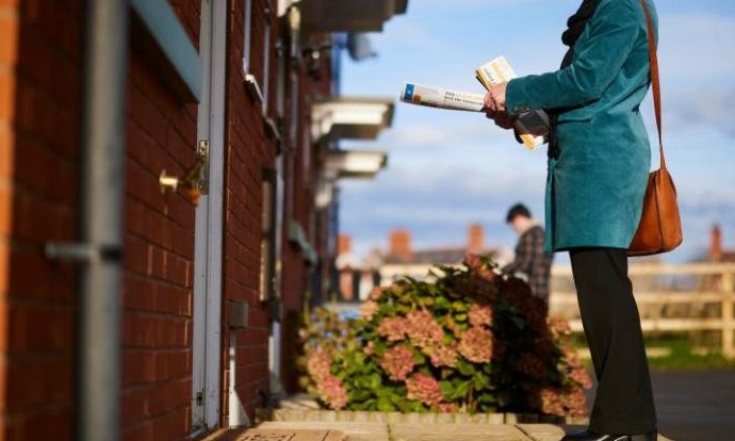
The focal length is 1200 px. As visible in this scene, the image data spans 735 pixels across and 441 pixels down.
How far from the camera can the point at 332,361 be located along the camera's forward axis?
22.9 feet

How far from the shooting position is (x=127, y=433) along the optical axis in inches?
115

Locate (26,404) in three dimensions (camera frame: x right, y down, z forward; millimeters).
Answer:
(-591, 318, 2075)

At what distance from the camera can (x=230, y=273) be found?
5.31m

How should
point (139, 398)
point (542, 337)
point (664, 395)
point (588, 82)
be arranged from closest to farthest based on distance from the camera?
point (139, 398) < point (588, 82) < point (542, 337) < point (664, 395)

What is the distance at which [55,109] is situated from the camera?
7.34 feet

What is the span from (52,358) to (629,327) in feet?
7.59

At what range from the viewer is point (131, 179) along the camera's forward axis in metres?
2.96

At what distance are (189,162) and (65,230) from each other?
1.70 metres

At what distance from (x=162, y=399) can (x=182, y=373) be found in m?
0.41

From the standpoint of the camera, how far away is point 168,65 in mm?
3299

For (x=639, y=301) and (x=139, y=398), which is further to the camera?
(x=639, y=301)

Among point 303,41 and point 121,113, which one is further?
point 303,41

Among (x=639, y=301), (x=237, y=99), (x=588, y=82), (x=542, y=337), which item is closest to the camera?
(x=588, y=82)

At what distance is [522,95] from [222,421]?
193 centimetres

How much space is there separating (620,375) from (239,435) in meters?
1.44

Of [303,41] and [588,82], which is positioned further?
[303,41]

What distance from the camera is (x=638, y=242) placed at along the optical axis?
410cm

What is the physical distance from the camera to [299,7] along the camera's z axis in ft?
33.1

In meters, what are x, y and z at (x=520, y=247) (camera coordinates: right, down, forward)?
(1.43, 0.25, 11.22)

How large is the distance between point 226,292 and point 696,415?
4.90m

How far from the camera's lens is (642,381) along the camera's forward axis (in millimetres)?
4051

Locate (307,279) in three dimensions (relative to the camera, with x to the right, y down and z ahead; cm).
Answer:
(-70, 69, 1399)
